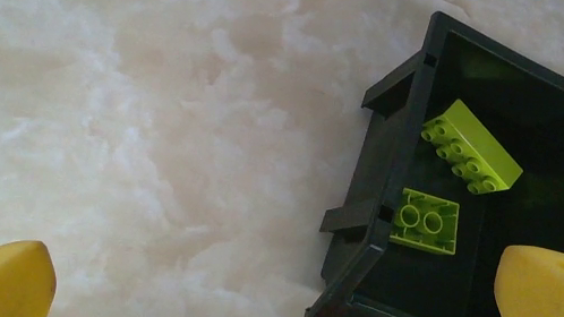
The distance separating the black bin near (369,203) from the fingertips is 5.5 in.
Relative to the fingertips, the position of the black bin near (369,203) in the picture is higher.
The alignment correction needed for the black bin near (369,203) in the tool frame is 1.9 in to the right and 2.8 in down.
